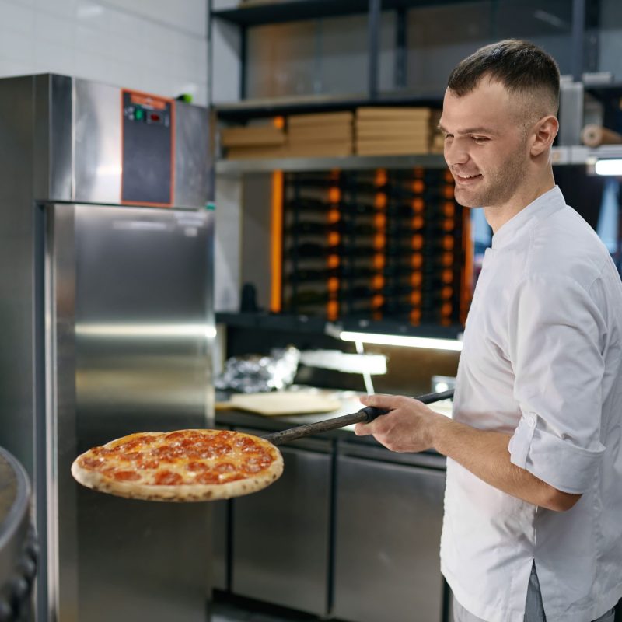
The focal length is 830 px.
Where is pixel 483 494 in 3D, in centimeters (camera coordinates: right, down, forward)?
(33, 35, 158)

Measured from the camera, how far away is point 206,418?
3131mm

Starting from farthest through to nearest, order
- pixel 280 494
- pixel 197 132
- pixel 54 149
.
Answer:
pixel 280 494, pixel 197 132, pixel 54 149

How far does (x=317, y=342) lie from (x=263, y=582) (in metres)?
1.22

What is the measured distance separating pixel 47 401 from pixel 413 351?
1958mm

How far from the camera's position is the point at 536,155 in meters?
1.50

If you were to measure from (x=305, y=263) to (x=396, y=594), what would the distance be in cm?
185

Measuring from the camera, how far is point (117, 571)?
2.81 m

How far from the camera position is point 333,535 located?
11.3 ft

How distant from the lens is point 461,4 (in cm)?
392

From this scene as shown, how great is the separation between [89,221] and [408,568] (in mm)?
1819

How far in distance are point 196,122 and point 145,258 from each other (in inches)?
20.9

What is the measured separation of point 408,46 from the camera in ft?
13.4

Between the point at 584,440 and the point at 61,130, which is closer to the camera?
the point at 584,440

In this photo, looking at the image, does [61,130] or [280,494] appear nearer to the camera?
[61,130]

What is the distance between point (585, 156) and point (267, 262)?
1.88 m

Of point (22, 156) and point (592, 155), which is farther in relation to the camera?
point (592, 155)

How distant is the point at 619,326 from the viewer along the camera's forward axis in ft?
4.82

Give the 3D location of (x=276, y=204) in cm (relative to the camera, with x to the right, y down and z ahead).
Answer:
(-19, -57, 445)

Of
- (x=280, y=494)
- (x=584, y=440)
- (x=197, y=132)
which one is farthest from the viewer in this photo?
(x=280, y=494)

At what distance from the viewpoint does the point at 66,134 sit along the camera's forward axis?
248cm

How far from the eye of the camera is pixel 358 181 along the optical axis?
4.54m

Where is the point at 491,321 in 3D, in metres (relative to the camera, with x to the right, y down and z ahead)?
(0.33, 0.02, 1.49)
